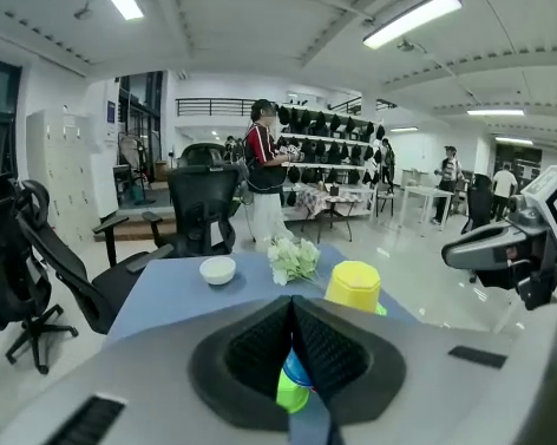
how about the person near (x=263, y=165), is it farther than 0.9 m from the camera
Answer yes or no.
Yes
